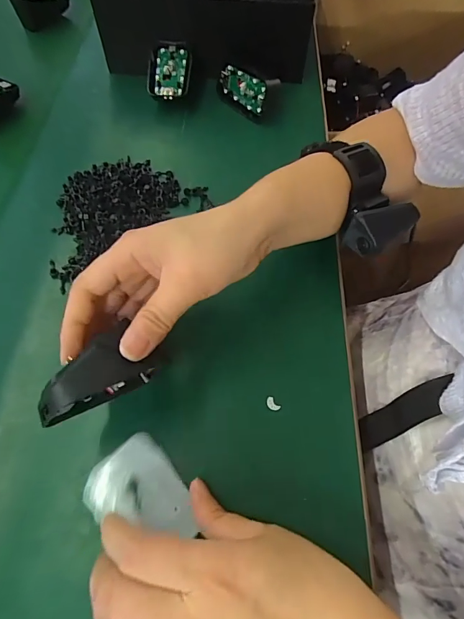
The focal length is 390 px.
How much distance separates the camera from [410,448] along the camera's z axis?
11.02 inches

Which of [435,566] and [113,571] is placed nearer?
[113,571]

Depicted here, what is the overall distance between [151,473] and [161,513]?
2.3 centimetres

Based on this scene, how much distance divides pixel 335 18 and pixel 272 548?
2.906ft

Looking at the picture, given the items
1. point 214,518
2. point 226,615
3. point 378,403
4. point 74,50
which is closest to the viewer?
point 226,615

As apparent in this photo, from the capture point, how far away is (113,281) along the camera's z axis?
23.5 centimetres

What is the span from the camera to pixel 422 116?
0.275 m

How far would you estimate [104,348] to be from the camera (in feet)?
0.723

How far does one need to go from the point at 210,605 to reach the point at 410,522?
168mm

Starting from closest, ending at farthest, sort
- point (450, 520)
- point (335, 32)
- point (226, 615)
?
point (226, 615)
point (450, 520)
point (335, 32)

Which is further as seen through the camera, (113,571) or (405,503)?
(405,503)

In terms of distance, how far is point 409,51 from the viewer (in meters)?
0.746

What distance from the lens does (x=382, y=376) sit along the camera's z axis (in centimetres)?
31.5

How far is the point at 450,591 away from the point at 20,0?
70.6 cm

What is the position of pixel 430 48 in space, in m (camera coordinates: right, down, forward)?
(0.405, -0.533, 0.737)

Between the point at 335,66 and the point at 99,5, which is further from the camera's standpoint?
the point at 335,66

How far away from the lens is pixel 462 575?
0.841 feet

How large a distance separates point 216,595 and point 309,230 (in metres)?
0.221

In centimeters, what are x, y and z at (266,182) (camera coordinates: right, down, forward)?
(2.3, -8.6, 25.5)

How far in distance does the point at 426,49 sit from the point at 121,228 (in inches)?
31.04

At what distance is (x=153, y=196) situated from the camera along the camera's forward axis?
350 millimetres

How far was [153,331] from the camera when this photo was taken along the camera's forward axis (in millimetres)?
228

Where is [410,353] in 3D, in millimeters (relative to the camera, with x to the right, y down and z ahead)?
(142, 34, 304)
